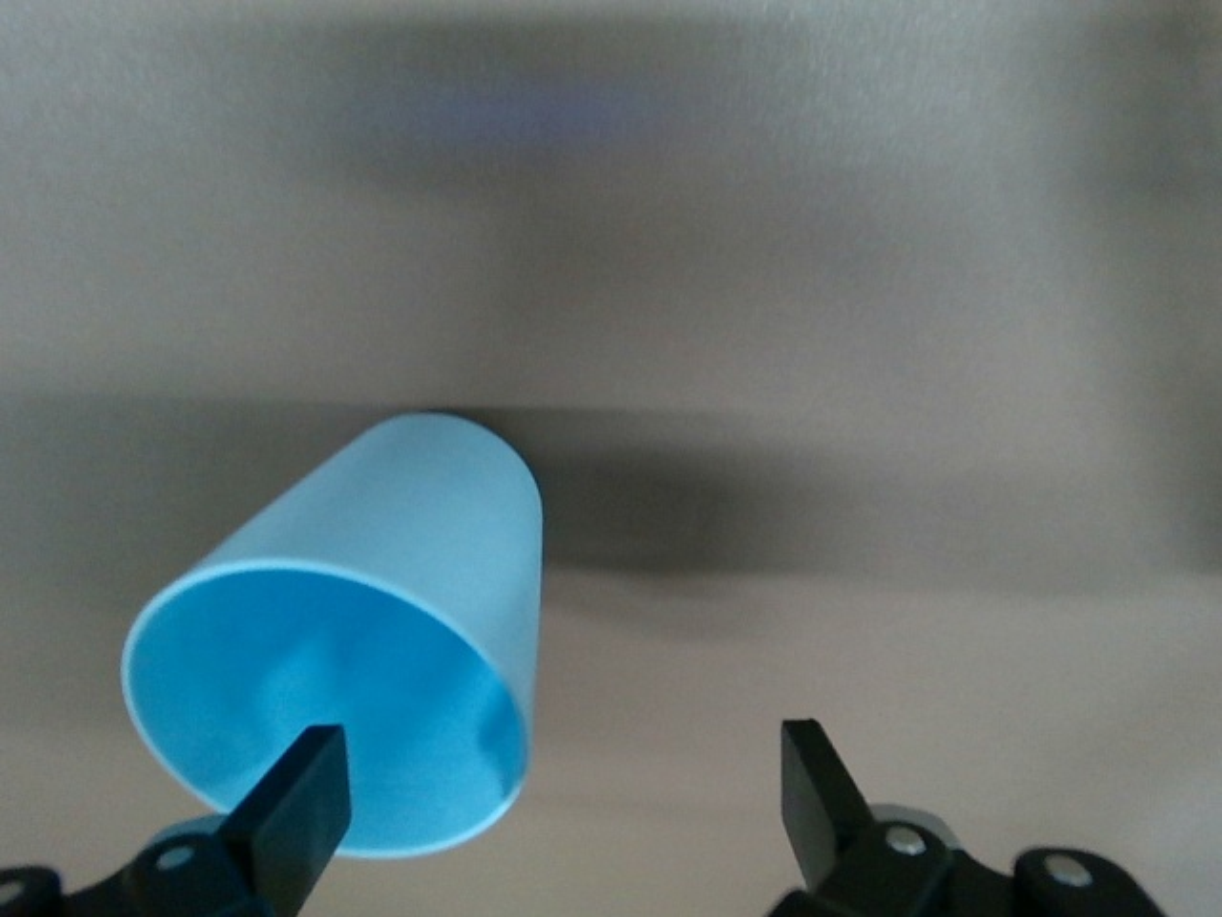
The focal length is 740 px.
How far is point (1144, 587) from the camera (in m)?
0.208
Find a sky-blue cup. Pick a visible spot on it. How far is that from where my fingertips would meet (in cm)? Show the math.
Where the fingertips would meet: pixel (567, 730), depth: about 16.4 cm
Sky-blue cup: pixel (371, 606), depth: about 20.6 cm
Ahead = object depth - fingertip depth = 20.6 - 16.4 = 4.2 cm
Right of the fingertips: about -5.8 cm
Down from the fingertips: about -1.9 cm
Straight-line distance = sqrt(ahead^2 + right^2 + down^2) = sqrt(4.2^2 + (-5.8)^2 + (-1.9)^2) = 7.4 cm
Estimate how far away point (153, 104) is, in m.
0.166
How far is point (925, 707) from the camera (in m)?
0.235
